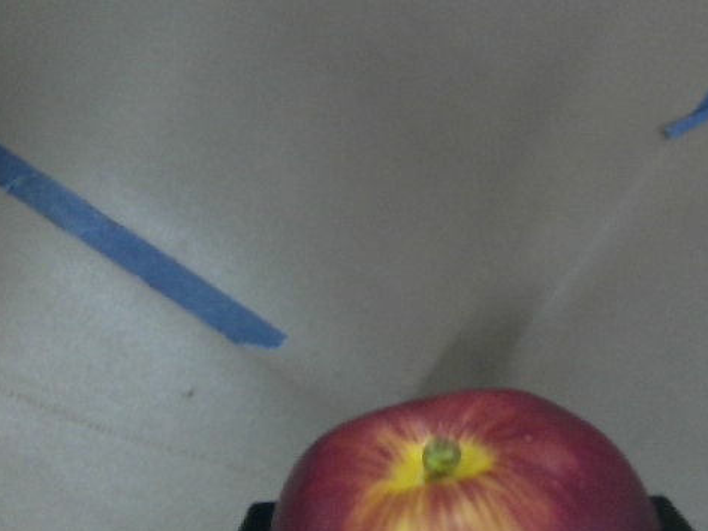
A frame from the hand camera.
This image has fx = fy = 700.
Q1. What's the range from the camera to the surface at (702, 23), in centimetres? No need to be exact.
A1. 16

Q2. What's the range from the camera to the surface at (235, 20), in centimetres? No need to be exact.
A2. 18

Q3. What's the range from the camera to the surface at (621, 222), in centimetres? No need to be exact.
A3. 17

